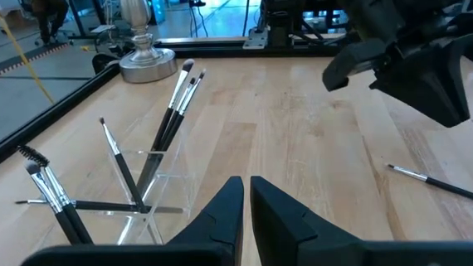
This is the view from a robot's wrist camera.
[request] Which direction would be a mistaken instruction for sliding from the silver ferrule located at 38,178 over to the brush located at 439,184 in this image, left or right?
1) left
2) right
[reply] 1)
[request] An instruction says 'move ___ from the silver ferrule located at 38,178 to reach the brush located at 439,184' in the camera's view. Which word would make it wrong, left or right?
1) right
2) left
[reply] 2)
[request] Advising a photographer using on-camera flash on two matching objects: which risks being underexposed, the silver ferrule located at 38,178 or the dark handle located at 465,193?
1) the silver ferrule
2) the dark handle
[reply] 2)
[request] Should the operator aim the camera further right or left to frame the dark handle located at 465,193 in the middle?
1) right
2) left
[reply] 1)
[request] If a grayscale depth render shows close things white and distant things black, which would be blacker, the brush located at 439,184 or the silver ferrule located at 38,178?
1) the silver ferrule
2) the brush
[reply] 2)
